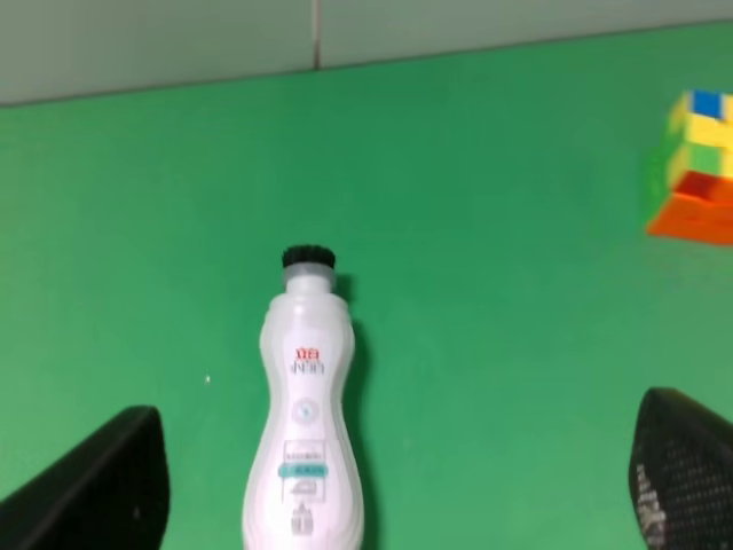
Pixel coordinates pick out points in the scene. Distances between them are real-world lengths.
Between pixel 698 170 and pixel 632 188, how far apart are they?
6.9cm

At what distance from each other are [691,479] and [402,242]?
0.977 feet

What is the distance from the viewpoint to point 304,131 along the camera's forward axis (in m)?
0.422

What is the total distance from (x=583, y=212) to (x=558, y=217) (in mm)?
16

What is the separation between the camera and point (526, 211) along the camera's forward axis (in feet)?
1.319

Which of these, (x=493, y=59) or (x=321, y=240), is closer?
(x=321, y=240)

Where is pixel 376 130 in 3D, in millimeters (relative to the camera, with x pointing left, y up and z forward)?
(-6, 86, 425)

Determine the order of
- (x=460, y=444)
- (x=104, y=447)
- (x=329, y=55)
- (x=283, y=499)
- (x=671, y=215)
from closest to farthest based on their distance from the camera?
(x=104, y=447) < (x=283, y=499) < (x=460, y=444) < (x=671, y=215) < (x=329, y=55)

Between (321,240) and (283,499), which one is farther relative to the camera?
(321,240)

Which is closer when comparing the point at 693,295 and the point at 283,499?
the point at 283,499

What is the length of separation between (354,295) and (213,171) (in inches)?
4.46

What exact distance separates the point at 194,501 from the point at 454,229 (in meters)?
0.195

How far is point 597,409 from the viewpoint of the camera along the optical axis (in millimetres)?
346

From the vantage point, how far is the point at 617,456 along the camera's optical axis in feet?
1.100

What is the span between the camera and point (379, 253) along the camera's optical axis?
15.04 inches

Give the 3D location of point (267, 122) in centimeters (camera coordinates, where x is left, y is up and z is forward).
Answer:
(6.0, 9.1, 42.3)

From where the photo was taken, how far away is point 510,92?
0.446m

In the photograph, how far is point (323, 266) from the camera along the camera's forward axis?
339 millimetres

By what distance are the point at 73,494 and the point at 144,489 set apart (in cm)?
1.8

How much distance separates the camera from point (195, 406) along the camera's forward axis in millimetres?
334

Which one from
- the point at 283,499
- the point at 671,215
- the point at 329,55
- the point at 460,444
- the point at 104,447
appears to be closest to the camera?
the point at 104,447

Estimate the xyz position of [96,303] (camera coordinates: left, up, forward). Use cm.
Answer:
(13.7, -1.6, 35.8)

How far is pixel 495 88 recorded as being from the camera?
44.7cm
